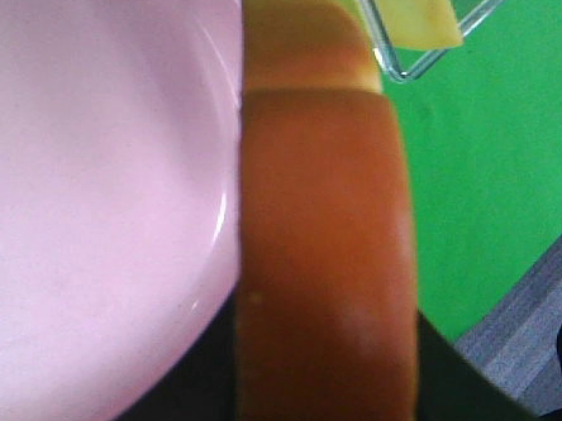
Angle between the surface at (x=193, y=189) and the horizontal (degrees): 11 degrees
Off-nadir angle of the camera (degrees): 39 degrees
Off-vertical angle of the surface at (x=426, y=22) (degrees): 2 degrees
